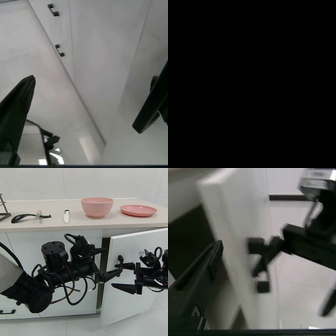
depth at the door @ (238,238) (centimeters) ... 16
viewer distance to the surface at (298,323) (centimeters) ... 77
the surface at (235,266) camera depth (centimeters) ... 17
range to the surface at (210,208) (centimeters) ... 14
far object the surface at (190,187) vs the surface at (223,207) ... surface at (190,187)
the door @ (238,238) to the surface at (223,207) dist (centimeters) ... 4
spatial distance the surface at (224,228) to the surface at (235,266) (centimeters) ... 5
